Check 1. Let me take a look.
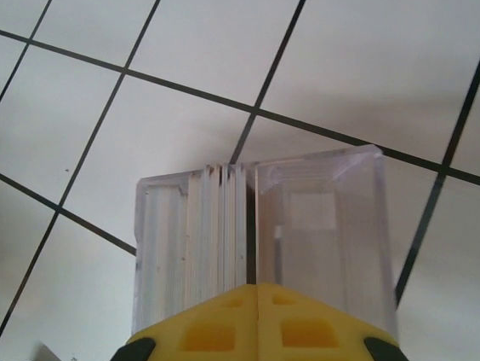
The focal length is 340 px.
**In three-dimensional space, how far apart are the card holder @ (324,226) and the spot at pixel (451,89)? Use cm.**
9.2 centimeters

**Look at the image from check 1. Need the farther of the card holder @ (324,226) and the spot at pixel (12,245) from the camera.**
The spot at pixel (12,245)

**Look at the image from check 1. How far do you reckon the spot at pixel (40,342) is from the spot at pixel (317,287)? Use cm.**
17.1 centimeters

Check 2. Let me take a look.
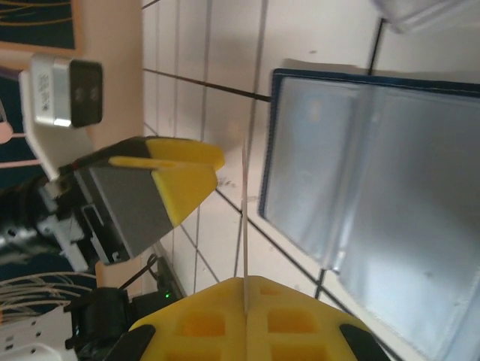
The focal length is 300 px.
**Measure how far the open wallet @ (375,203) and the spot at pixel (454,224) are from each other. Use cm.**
3.2 centimeters

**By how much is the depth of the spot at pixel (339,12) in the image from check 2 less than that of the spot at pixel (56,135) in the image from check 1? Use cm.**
8.4 centimeters

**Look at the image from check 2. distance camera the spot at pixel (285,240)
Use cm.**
21.0 centimeters

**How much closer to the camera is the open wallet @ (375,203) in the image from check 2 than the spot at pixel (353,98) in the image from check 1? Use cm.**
4.2 centimeters

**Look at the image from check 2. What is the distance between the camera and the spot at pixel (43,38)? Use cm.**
52.1 centimeters

